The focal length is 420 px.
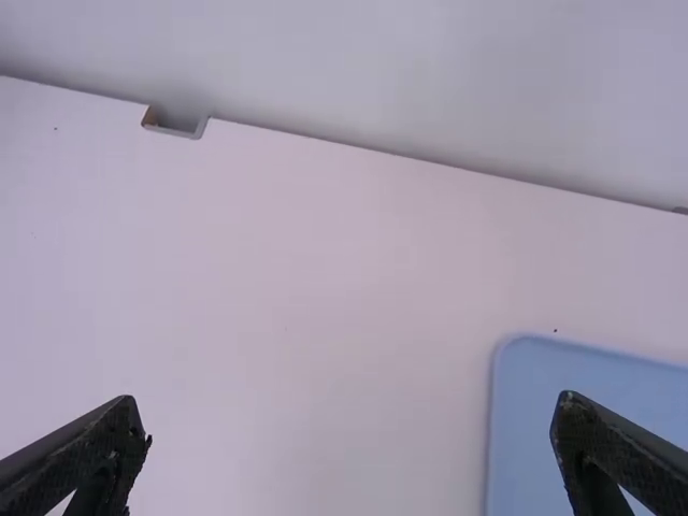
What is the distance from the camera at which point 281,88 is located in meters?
0.428

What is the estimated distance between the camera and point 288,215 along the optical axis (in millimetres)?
412

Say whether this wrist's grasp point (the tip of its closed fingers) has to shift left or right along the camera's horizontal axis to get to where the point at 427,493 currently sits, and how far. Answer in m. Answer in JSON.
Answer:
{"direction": "right", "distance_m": 0.063}

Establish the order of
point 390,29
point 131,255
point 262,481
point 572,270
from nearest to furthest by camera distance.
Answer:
1. point 262,481
2. point 390,29
3. point 131,255
4. point 572,270

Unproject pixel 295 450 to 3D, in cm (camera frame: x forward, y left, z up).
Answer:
(32.9, 3.9, -14.7)

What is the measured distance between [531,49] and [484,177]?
5.35 inches

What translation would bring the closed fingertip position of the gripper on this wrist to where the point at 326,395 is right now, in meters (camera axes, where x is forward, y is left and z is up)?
(0.253, 0.016, -0.074)

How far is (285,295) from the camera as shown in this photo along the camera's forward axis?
37.9 centimetres

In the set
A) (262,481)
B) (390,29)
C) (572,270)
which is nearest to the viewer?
(262,481)

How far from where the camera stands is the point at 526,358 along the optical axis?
0.372 metres

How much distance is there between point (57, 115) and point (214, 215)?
205 millimetres

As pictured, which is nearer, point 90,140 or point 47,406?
point 47,406

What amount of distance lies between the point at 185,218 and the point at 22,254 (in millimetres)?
143

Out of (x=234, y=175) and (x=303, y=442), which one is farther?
(x=234, y=175)

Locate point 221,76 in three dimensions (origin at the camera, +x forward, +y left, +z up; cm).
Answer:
(42.7, 12.6, 19.0)

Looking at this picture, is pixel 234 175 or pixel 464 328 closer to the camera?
pixel 464 328

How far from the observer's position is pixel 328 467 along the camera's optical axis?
327 millimetres

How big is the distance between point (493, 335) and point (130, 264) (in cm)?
33.4

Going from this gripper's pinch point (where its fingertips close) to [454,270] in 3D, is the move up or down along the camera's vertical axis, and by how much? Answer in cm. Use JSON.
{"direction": "up", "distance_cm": 2.8}

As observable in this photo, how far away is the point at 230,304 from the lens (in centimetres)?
37.0

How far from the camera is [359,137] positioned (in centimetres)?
46.7

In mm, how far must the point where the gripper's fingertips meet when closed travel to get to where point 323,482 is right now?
264

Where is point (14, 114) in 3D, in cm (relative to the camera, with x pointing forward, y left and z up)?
(42.7, 33.9, 15.2)

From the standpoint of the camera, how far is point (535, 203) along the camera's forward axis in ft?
1.460

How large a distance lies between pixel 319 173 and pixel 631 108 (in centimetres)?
29.6

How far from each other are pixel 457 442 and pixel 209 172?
1.110 feet

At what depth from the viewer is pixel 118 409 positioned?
87 mm
